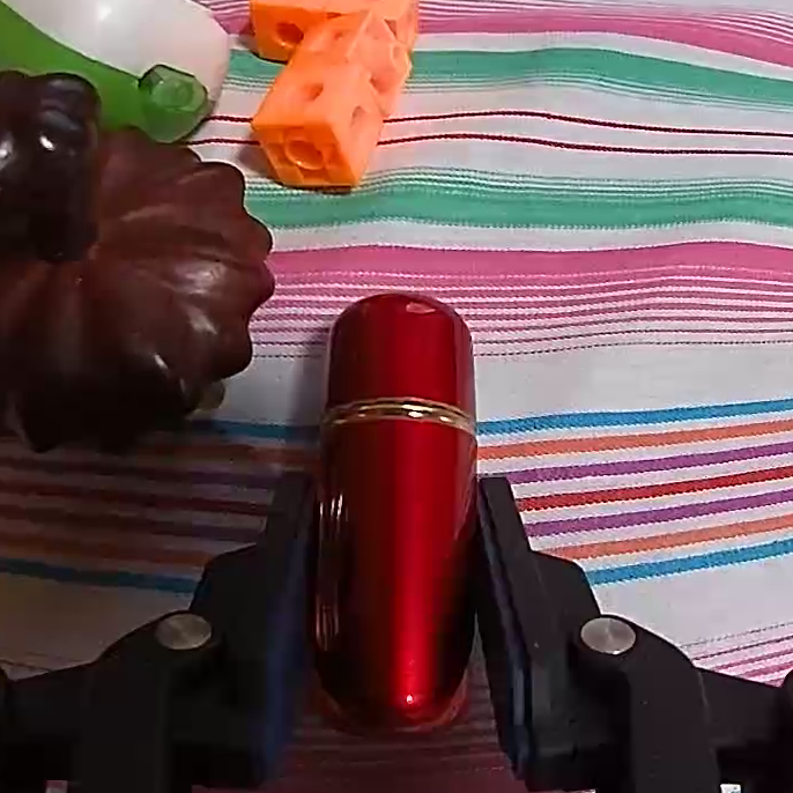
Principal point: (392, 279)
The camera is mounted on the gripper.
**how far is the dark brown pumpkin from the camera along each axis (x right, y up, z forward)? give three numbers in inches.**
(-1.8, 0.1, 4.0)

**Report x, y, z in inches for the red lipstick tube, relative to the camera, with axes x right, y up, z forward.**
(0.0, -1.0, 4.1)

